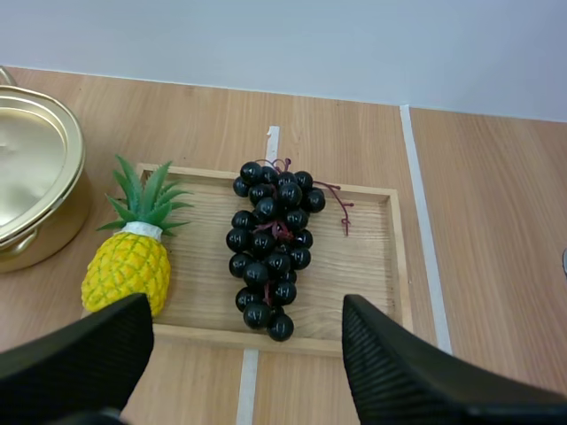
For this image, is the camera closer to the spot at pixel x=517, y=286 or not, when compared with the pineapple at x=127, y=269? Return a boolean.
false

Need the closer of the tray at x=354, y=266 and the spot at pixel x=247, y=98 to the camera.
the tray at x=354, y=266

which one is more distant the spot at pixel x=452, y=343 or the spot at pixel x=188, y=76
the spot at pixel x=188, y=76

